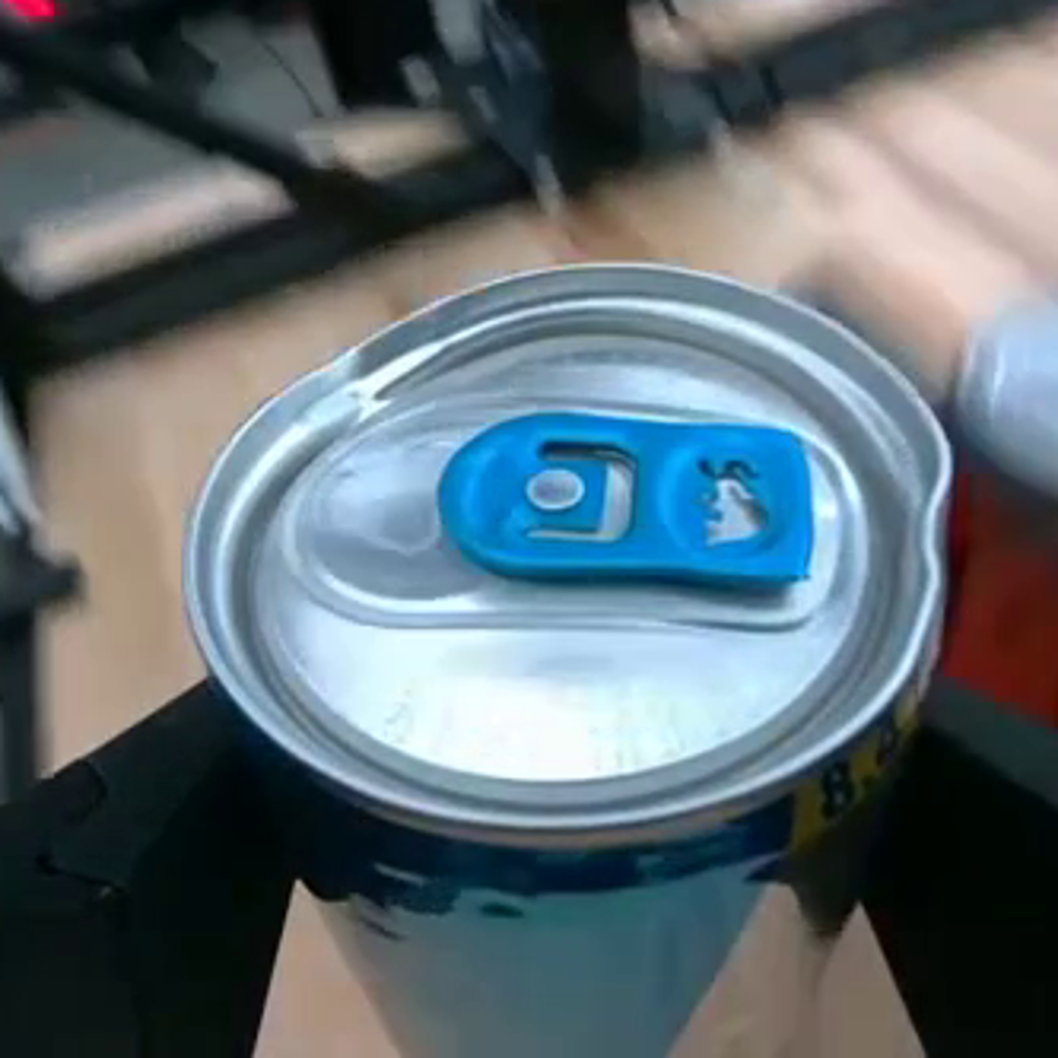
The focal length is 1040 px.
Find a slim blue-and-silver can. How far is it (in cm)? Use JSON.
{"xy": [567, 570], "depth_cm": 7.2}
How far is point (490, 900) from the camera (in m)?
0.068
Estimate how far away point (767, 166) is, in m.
0.582
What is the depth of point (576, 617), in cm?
7.1
